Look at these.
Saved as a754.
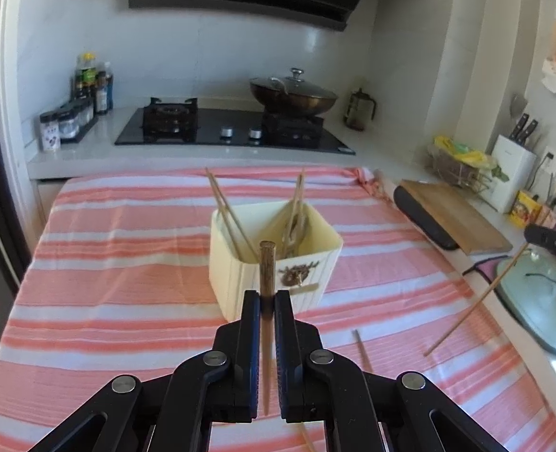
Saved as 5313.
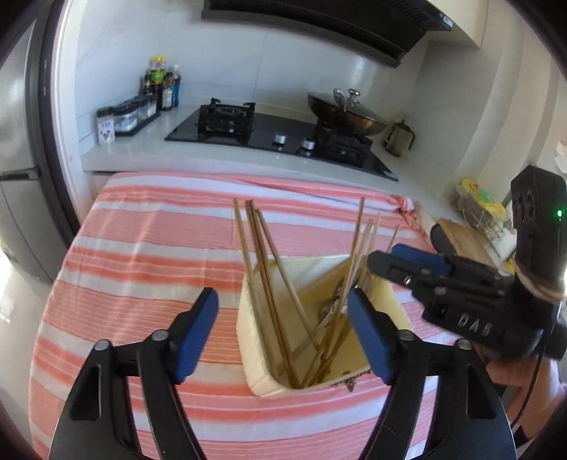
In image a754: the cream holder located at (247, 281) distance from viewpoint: 347 mm
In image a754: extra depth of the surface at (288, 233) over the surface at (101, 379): 193 mm
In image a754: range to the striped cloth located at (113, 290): 394 mm
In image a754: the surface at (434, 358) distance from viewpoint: 394 mm
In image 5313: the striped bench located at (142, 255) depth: 308 mm
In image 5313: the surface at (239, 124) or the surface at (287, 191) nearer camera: the surface at (287, 191)
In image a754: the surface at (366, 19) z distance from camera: 1094 mm
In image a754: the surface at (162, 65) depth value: 1009 mm
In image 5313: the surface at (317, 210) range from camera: 498 mm
